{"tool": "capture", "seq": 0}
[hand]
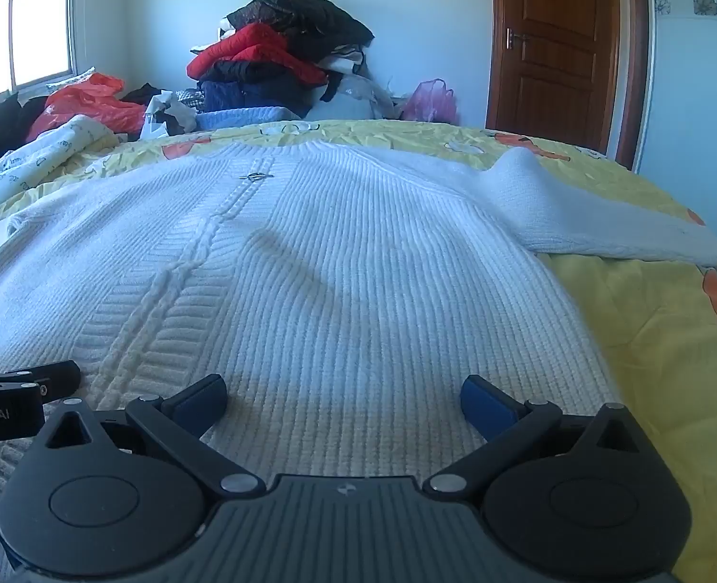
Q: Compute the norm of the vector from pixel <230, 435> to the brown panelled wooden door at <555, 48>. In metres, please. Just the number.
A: 2.530
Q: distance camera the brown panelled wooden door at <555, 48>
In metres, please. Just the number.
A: 1.599
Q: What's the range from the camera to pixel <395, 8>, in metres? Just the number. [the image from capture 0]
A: 1.656
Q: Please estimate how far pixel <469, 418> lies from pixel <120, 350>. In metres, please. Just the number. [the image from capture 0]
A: 0.170
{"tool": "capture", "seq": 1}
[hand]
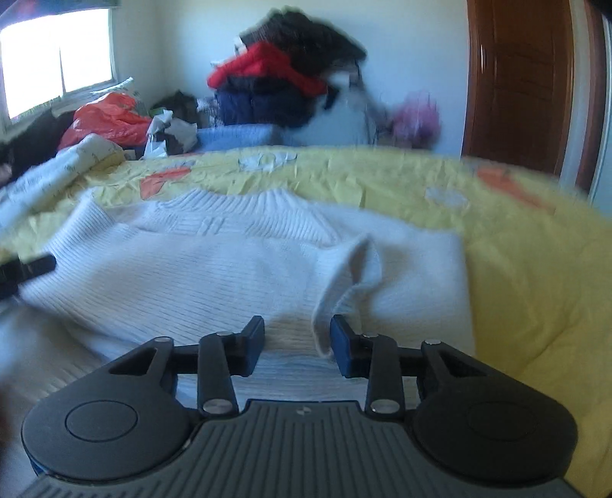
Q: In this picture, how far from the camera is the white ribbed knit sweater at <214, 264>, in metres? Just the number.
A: 0.221
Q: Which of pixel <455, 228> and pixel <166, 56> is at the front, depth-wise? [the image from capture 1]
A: pixel <455, 228>
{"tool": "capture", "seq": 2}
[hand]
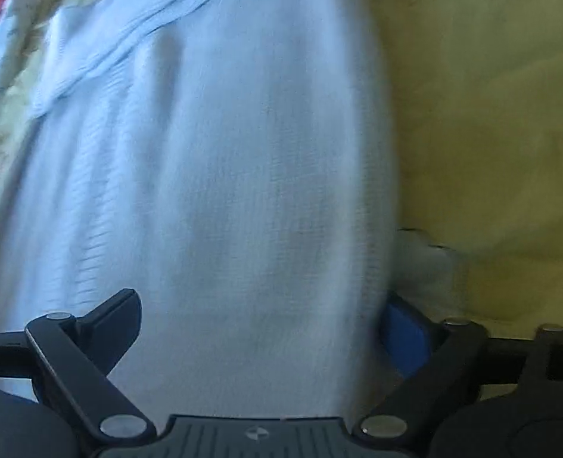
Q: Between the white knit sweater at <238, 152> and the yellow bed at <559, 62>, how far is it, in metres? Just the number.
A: 0.157
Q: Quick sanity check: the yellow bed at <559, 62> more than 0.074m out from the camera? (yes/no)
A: yes
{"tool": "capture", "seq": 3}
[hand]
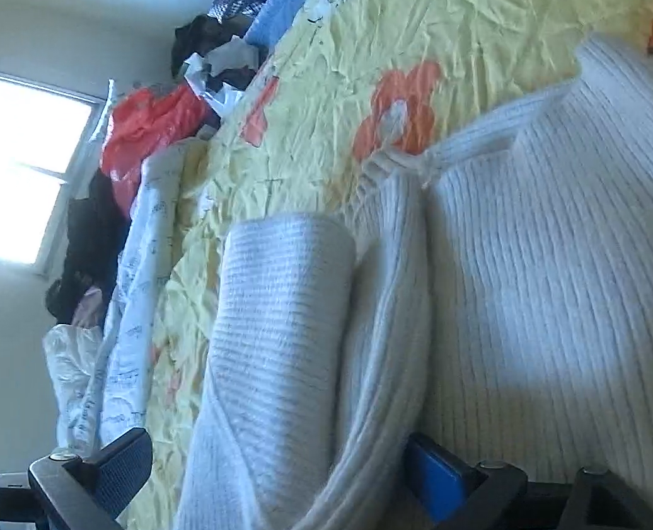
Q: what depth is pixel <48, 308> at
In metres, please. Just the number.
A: 1.158
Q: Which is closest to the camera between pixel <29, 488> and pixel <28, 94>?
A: pixel <29, 488>
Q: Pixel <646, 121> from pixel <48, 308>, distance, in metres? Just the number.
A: 1.371
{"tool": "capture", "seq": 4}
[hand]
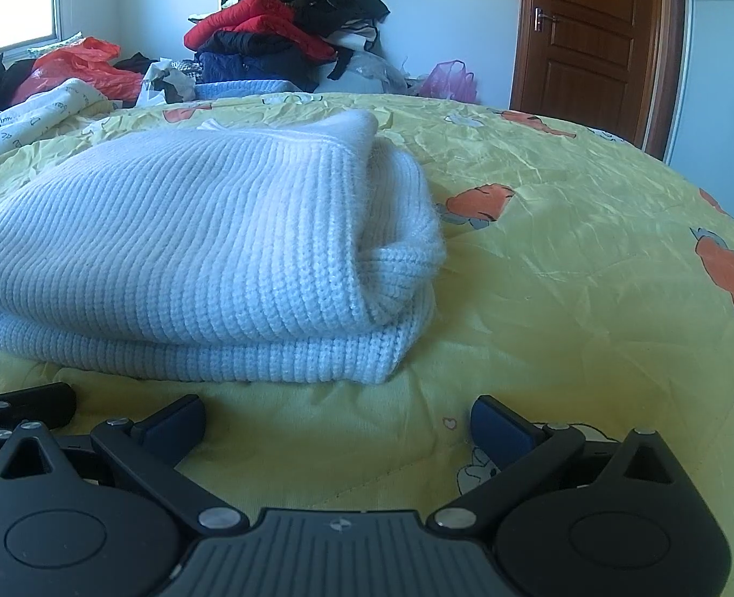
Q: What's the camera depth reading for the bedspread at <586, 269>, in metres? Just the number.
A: 0.226
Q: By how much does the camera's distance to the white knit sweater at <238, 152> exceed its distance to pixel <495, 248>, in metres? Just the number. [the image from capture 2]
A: 0.089
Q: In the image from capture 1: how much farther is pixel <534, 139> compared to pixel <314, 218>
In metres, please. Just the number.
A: 1.185
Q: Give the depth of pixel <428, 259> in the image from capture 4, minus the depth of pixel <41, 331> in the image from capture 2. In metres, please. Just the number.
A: 0.053
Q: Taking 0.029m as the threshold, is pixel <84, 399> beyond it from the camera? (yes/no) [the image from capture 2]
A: yes
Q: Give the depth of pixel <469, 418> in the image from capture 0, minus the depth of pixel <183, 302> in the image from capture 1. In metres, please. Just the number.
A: -0.062
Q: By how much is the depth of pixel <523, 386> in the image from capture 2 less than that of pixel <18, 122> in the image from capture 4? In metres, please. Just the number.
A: 0.386
